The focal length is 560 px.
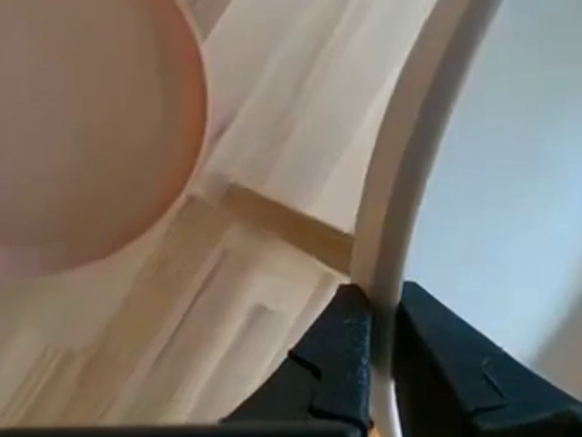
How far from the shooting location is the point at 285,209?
322mm

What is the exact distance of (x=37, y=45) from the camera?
0.974 ft

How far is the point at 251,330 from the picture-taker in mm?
421

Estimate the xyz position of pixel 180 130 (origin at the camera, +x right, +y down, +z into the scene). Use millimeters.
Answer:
(-66, -53, 342)

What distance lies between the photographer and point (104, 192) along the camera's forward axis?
33.6cm

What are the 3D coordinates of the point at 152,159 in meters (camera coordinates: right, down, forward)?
(-0.082, -0.035, 0.342)

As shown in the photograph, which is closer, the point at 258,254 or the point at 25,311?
the point at 25,311

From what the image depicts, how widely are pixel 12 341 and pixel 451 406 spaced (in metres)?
0.323

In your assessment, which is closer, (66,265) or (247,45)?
(66,265)

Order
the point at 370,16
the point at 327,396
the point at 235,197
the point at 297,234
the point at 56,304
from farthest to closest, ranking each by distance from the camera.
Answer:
the point at 370,16, the point at 235,197, the point at 56,304, the point at 297,234, the point at 327,396

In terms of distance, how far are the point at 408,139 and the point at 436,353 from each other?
3.6cm

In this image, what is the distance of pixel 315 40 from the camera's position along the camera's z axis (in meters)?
0.384

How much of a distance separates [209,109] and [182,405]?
212 mm

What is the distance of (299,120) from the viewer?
0.395m

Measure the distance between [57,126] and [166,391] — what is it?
0.194m

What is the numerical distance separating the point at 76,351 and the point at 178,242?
0.090m

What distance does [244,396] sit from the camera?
0.435 meters

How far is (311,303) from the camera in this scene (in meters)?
0.447

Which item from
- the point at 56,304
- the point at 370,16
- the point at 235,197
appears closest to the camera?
the point at 56,304

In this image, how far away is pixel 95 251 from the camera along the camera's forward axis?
327 millimetres

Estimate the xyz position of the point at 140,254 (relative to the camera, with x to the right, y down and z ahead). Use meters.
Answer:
(-0.094, 0.023, 0.359)

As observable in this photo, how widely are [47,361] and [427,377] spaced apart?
323 millimetres

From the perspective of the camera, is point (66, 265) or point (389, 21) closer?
point (66, 265)
